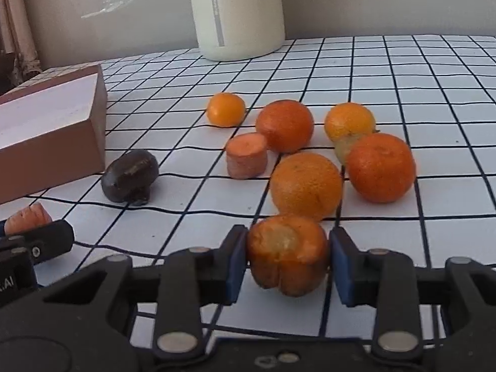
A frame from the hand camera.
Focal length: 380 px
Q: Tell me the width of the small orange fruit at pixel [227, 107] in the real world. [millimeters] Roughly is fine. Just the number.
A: 34
